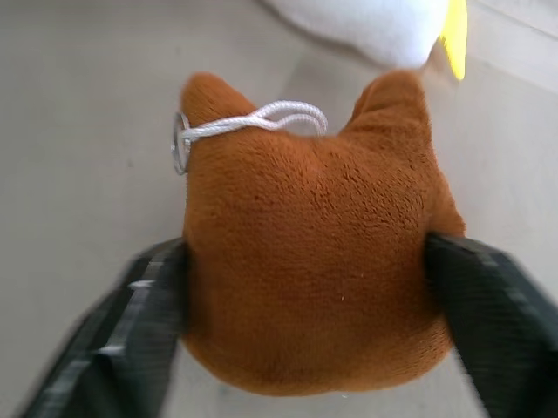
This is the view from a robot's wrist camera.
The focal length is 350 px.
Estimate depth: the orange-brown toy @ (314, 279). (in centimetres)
The camera sees the orange-brown toy @ (314, 279) at a depth of 8.4 centimetres.
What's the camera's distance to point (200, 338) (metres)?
Point (200, 338) appears at a camera distance of 0.088 metres.
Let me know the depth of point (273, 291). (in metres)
The depth of point (273, 291) is 0.082 metres.
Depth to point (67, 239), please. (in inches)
The z-distance from the camera to point (67, 239) is 4.7 inches.
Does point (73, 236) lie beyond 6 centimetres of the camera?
Yes.
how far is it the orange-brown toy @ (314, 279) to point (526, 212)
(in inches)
The distance of the orange-brown toy @ (314, 279) from point (526, 212) is about 5.0 inches.
